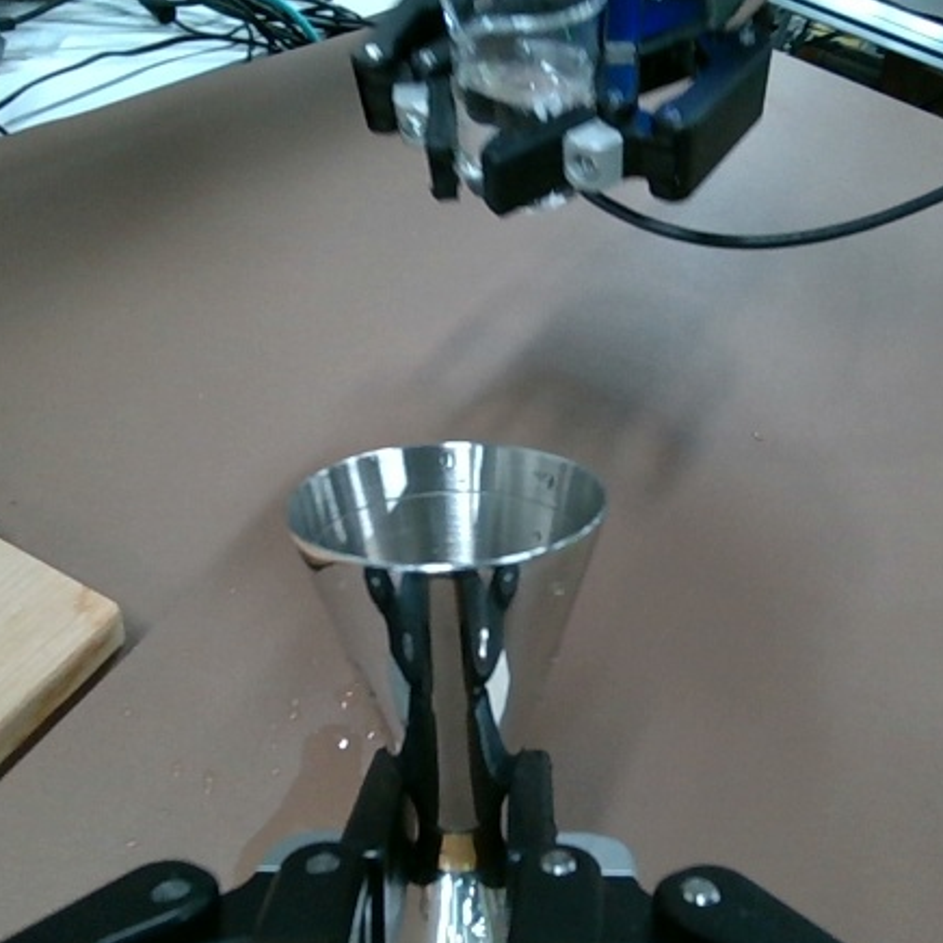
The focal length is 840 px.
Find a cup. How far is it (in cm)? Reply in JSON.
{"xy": [522, 18], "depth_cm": 25.1}
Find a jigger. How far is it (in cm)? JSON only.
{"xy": [435, 647], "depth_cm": 11.4}
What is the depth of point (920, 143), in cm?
88.2
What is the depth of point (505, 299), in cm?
47.5
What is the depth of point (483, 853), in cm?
13.6
